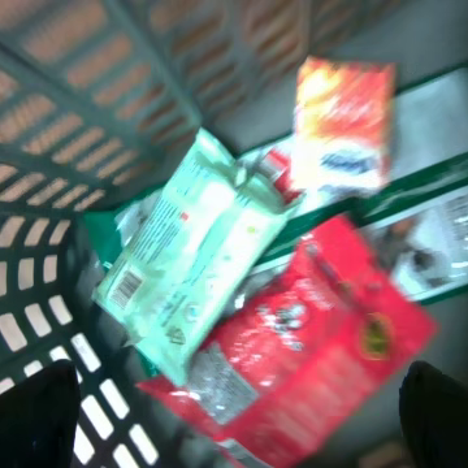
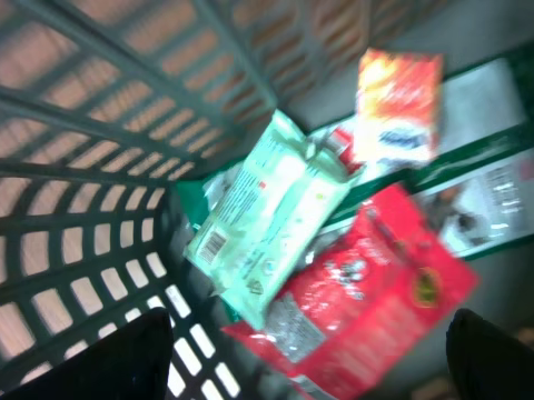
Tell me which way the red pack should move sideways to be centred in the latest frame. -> left
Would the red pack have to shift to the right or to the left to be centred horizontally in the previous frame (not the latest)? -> left
